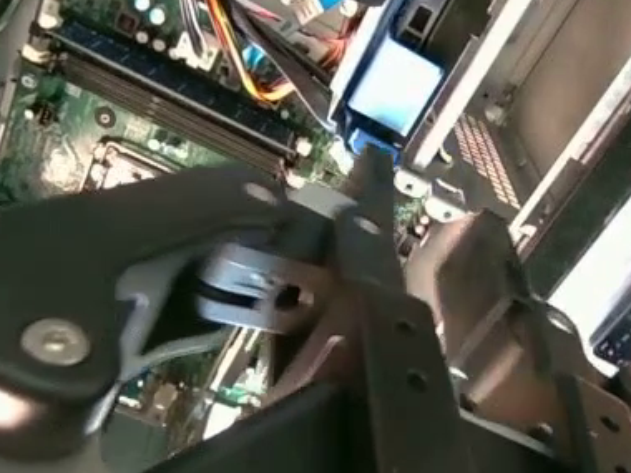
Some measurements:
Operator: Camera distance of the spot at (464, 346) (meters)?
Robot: ~0.123 meters
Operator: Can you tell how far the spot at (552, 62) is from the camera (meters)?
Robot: ~0.334 meters
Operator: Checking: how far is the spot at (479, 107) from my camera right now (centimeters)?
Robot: ~37.5 centimeters
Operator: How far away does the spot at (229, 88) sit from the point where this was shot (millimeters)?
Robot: ~360 millimeters
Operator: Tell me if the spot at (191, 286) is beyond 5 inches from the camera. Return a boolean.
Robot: False
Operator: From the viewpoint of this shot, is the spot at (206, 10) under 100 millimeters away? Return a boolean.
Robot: False
